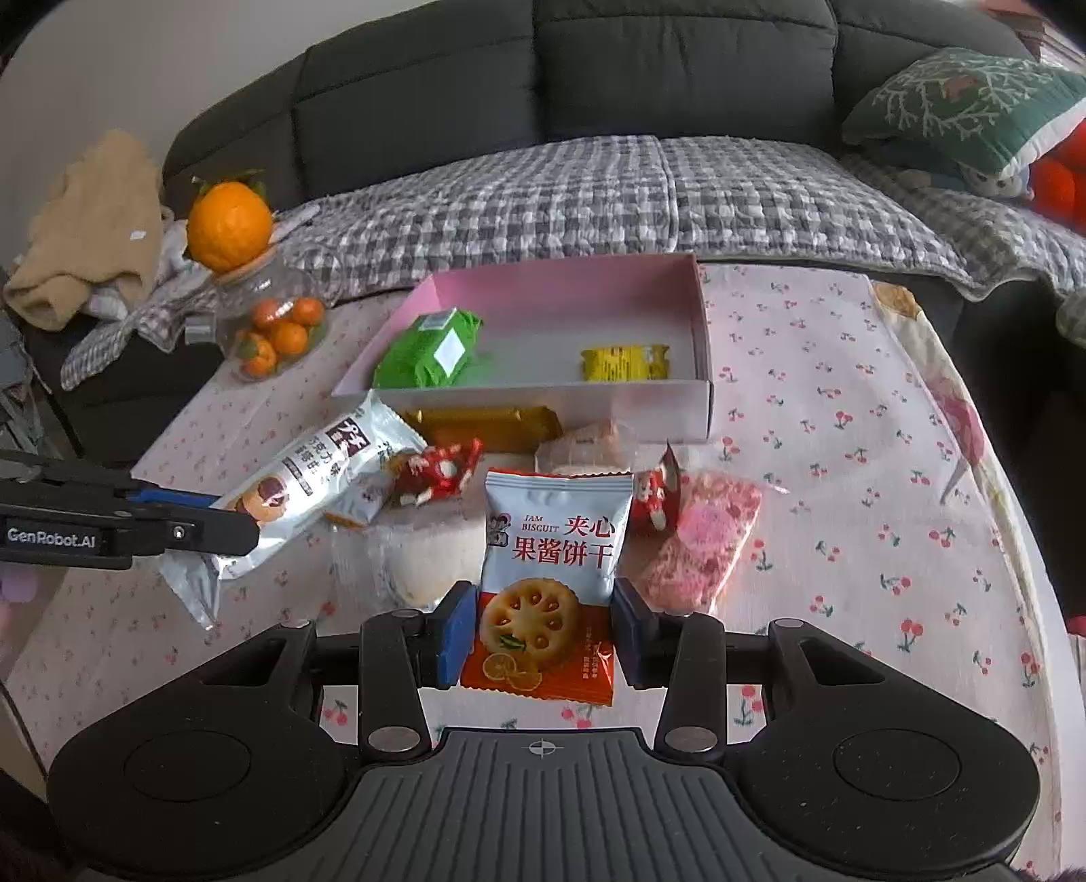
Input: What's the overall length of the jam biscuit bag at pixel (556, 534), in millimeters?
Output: 64 mm end to end.
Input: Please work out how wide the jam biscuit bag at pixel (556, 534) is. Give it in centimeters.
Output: 3.8 cm wide.
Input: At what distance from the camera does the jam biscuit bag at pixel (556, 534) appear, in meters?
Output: Around 0.145 m.
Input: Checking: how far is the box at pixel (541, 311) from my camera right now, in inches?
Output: It's 17.7 in away.
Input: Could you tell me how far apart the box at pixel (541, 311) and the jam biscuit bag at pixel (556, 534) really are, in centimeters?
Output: About 34.5 cm apart.
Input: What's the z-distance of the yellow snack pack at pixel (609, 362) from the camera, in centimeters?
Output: It's 32.9 cm away.
